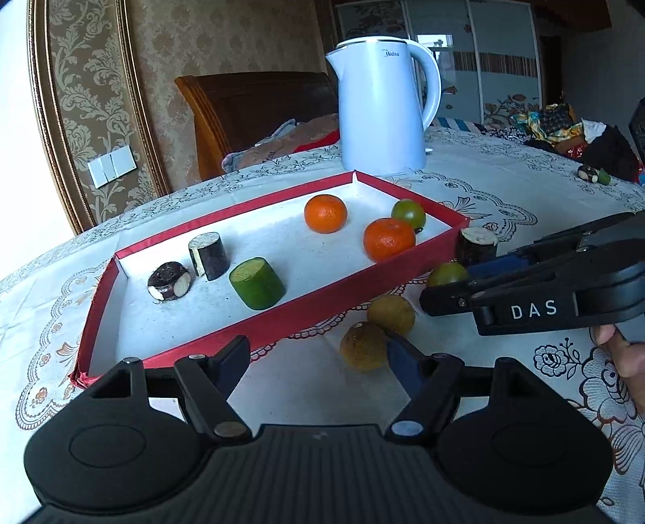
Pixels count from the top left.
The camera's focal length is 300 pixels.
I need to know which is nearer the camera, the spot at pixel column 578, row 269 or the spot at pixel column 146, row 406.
Closer: the spot at pixel column 146, row 406
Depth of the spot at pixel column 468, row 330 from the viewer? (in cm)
Maybe 17.7 cm.
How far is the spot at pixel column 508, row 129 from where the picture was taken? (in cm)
112.1 cm or so.
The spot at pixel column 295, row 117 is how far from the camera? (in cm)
Maybe 172.5 cm.
